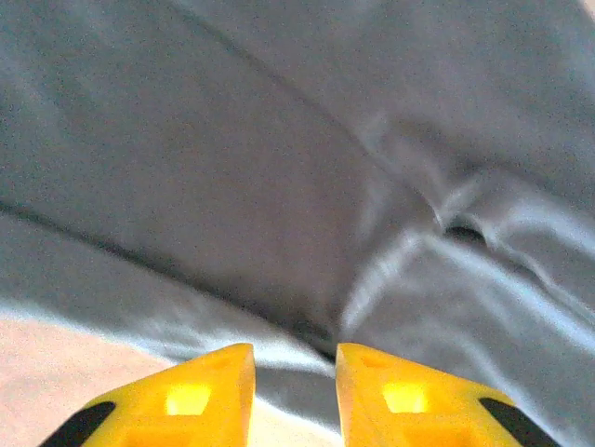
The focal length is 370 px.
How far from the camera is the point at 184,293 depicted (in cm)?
15.7

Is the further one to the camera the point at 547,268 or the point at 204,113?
the point at 547,268

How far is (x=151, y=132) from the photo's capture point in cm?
14.2

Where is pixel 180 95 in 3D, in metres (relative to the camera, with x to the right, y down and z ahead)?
(-0.043, -0.050, 0.141)

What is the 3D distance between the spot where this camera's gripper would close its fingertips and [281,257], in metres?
0.073

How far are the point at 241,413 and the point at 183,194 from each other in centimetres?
9.7

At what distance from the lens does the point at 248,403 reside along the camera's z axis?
0.271 ft

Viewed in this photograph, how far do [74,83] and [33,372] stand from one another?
12.2 centimetres

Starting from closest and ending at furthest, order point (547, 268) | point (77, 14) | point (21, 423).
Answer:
point (77, 14) < point (21, 423) < point (547, 268)

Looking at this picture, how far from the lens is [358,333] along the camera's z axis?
0.177 m

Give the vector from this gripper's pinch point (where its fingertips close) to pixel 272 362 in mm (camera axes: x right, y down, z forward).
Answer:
(-10, 30, 80)

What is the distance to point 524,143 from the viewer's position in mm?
173

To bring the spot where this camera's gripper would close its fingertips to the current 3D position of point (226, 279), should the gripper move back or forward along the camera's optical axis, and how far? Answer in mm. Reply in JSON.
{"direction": "forward", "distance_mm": 67}

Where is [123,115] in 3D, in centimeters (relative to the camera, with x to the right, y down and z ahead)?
(-6.5, -4.2, 13.9)

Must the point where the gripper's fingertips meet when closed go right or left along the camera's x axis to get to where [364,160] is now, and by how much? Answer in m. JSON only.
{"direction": "right", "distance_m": 0.031}

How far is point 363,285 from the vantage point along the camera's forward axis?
0.173m

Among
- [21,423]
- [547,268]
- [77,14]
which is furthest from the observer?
[547,268]

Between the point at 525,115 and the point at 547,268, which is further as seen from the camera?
the point at 547,268

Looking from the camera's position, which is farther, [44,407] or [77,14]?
[44,407]

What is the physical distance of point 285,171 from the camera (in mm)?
155

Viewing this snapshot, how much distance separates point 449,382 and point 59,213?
0.145 meters

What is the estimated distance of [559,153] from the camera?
0.583 ft

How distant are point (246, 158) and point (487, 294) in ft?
0.461

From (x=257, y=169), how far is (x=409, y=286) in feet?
0.303

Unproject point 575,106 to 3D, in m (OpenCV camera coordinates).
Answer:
(0.137, -0.057, 0.175)

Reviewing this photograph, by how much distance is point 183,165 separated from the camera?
0.146m

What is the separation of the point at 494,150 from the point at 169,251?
155mm
